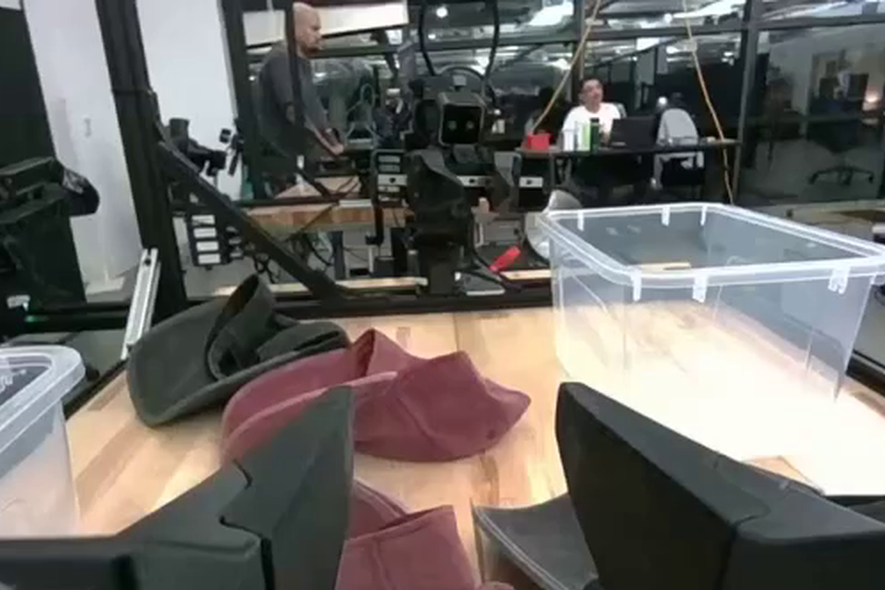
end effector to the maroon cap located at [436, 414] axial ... 28.8 cm.
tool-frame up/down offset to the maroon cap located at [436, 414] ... 16.6 cm down.
